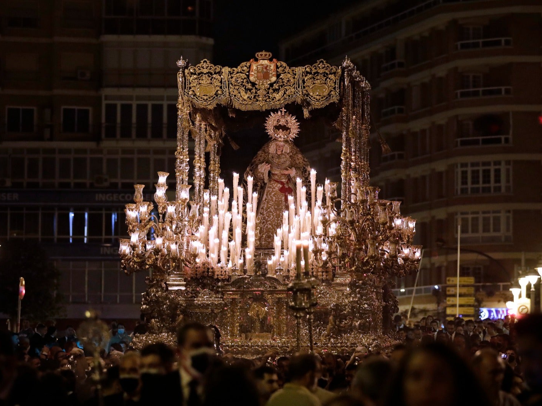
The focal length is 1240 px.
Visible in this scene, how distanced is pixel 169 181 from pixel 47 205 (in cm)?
542

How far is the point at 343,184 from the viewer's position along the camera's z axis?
77.4 ft

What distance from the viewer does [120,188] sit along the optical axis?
173ft

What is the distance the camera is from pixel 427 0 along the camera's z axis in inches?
2190

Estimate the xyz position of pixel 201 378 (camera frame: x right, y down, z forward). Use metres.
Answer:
(-0.46, 1.17, 8.24)

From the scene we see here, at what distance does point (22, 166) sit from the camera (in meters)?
53.2

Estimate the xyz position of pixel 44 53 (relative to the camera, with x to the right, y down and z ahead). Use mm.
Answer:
(-9920, -6544, 54186)

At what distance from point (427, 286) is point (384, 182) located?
7.26 meters

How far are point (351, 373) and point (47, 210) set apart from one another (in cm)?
4045

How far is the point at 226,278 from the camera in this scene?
76.2ft

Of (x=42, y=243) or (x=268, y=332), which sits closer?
(x=268, y=332)

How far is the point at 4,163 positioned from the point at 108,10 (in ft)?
26.1

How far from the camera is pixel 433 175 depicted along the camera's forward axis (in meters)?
55.2

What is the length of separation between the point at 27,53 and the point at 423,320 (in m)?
29.1

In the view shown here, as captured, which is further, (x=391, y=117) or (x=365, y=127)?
(x=391, y=117)

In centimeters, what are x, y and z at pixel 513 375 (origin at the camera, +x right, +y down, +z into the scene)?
(201, 143, 1020)

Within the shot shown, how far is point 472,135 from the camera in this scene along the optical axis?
177 feet

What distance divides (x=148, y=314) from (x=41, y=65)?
33.1 metres

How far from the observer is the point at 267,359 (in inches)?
729

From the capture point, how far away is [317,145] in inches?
2400

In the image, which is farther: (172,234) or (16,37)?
(16,37)
